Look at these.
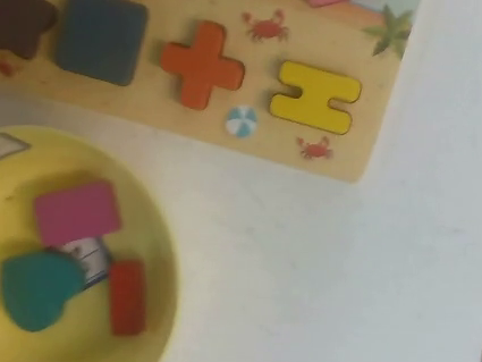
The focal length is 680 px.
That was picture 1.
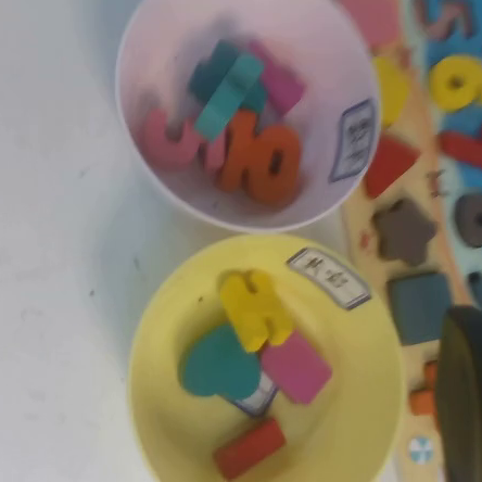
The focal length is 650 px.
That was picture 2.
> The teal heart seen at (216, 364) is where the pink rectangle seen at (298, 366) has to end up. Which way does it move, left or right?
left
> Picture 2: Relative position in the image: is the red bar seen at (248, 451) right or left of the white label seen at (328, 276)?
left
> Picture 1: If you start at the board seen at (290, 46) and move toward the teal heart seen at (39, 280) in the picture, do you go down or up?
down
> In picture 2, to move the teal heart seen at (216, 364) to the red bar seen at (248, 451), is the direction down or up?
down
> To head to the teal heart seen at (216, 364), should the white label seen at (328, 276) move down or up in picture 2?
down
